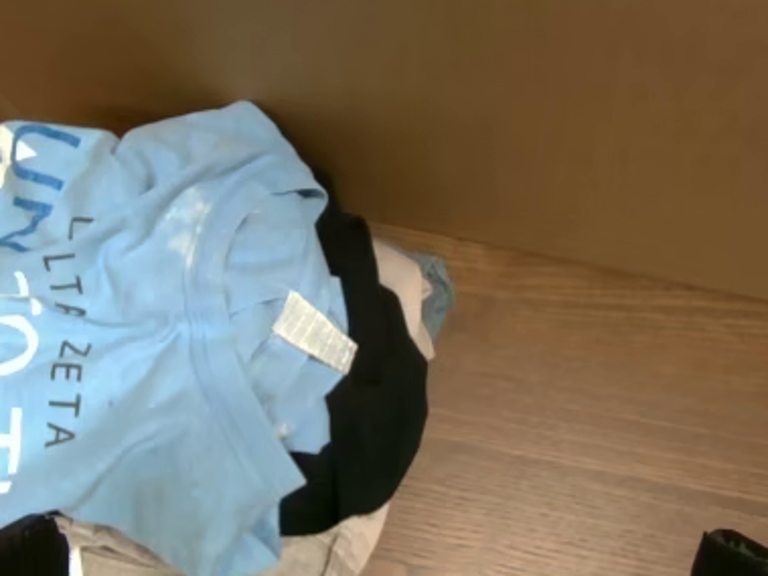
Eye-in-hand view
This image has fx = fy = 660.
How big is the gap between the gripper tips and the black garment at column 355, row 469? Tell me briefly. 26.7 centimeters in a straight line.
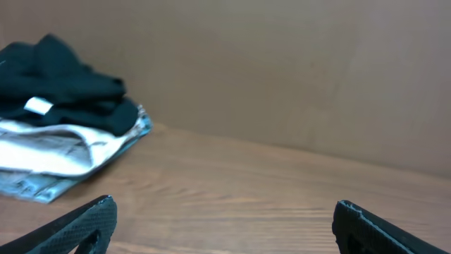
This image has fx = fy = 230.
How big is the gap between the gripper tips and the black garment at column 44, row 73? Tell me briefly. 40.2 centimeters in a straight line.
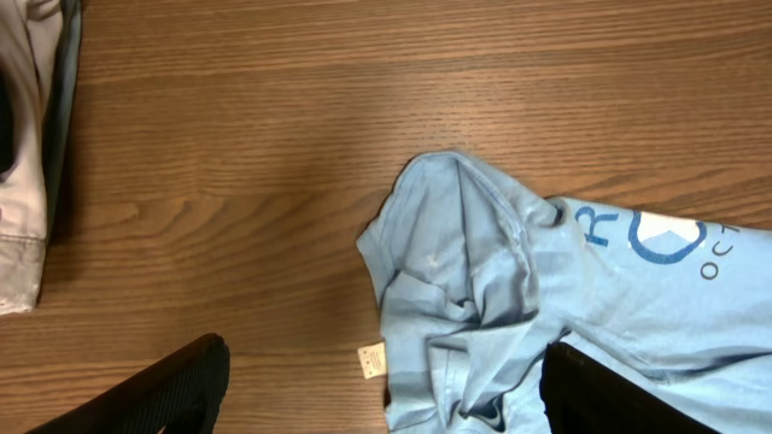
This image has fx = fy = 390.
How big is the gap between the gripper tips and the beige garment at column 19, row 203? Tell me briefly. 26.0 centimeters in a straight line.
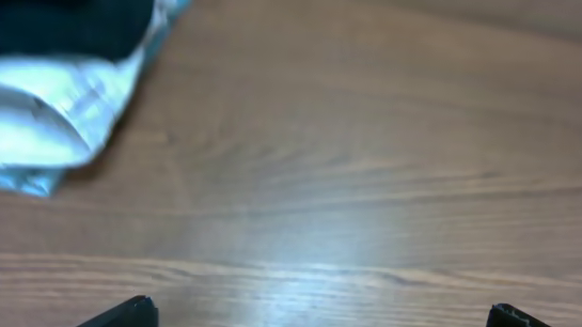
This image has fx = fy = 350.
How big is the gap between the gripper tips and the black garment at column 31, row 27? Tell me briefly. 29.4 centimeters in a straight line.
